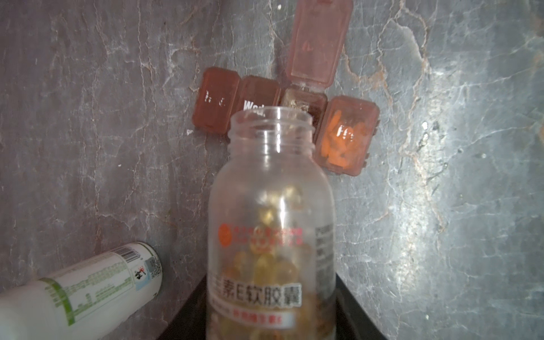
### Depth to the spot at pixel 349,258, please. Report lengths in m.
Roughly 0.129 meters from the viewpoint.

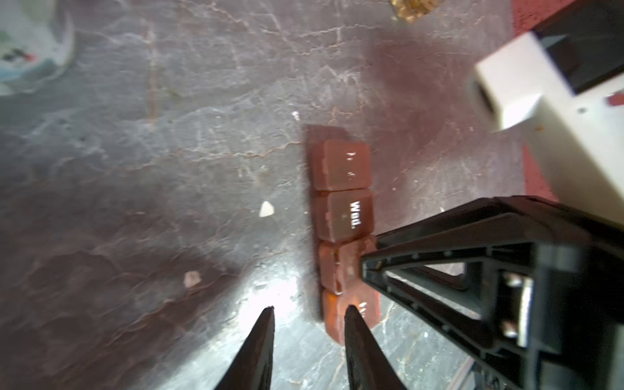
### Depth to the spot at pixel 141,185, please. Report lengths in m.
Roughly 0.095 meters from the viewpoint.

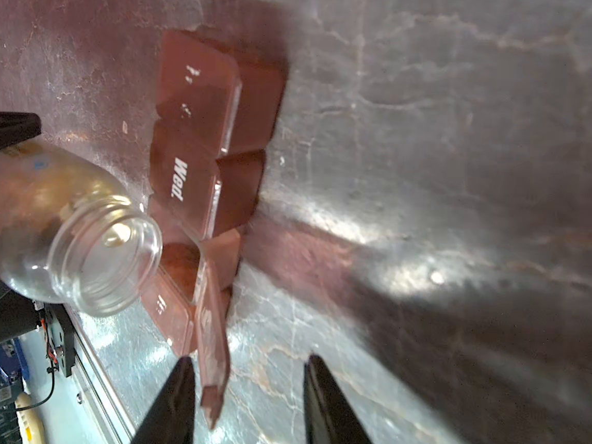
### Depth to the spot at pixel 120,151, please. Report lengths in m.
Roughly 0.192 meters from the viewpoint.

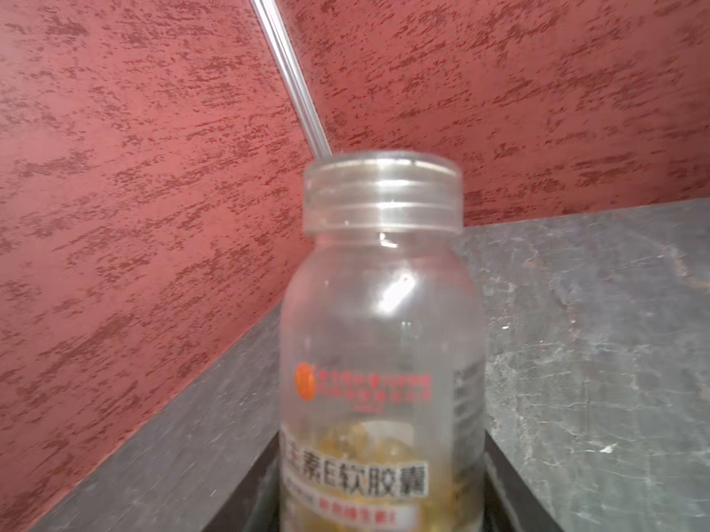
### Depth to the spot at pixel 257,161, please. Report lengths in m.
Roughly 0.627 meters from the viewpoint.

